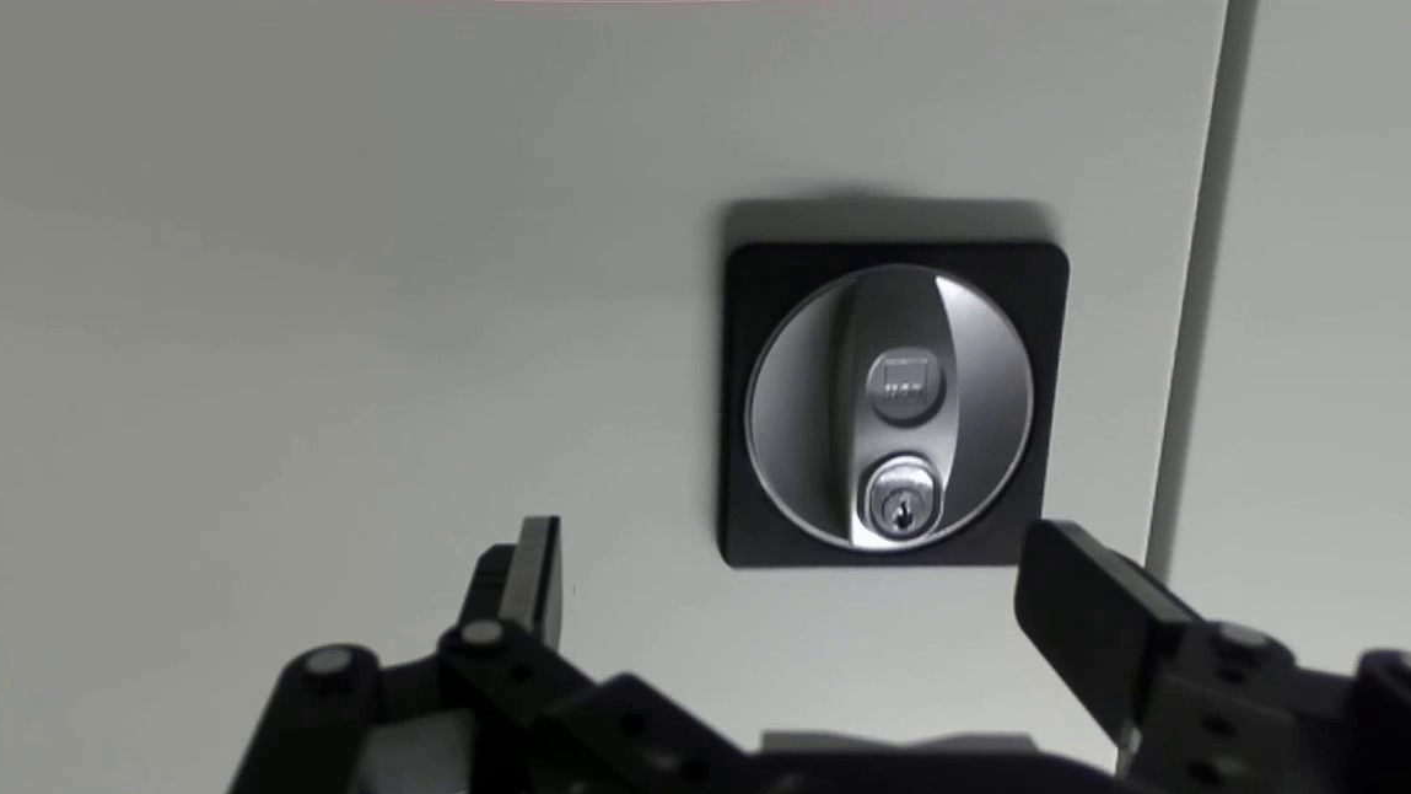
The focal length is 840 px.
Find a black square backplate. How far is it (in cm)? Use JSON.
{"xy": [754, 534], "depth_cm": 22.4}
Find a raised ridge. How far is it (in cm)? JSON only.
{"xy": [904, 438], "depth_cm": 20.8}
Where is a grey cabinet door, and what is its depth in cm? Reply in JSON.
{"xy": [338, 369], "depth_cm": 21.6}
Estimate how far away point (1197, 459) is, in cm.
22.8
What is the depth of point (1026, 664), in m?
0.240
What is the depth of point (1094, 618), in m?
0.134
